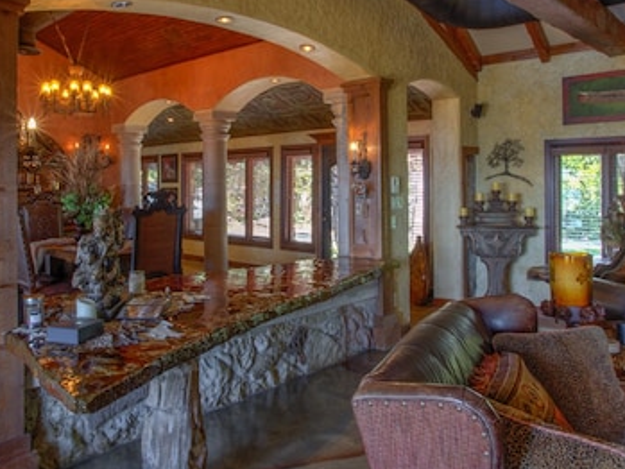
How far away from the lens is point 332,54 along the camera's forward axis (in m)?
4.14

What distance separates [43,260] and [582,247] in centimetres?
531

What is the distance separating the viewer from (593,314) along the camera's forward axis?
2.73 m

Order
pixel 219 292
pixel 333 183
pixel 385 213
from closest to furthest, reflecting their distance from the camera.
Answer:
pixel 219 292 < pixel 385 213 < pixel 333 183

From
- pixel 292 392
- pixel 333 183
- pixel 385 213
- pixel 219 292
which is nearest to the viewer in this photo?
pixel 219 292

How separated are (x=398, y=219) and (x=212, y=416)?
2.33 meters

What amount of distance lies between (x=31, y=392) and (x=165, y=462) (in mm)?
760

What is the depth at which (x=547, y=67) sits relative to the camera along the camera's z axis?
5.81 meters

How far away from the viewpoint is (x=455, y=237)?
620cm

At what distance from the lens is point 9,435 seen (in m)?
2.45

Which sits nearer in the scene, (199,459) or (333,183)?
(199,459)

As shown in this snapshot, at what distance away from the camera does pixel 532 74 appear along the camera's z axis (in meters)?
5.90

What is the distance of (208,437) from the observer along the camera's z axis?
3.14m

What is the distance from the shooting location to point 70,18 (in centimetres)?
591

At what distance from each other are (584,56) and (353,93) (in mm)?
2680

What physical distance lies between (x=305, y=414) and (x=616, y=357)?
5.75 ft

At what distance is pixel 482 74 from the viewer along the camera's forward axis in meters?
6.25

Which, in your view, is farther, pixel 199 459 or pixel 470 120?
pixel 470 120

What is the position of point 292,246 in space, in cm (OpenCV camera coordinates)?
(-34, 16, 886)

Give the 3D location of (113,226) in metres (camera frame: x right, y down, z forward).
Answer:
(-0.85, -0.04, 2.29)

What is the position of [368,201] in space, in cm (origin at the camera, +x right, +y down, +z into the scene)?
(45, -29, 461)

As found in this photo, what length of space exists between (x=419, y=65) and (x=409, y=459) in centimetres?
429

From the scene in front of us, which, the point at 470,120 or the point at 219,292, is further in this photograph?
the point at 470,120
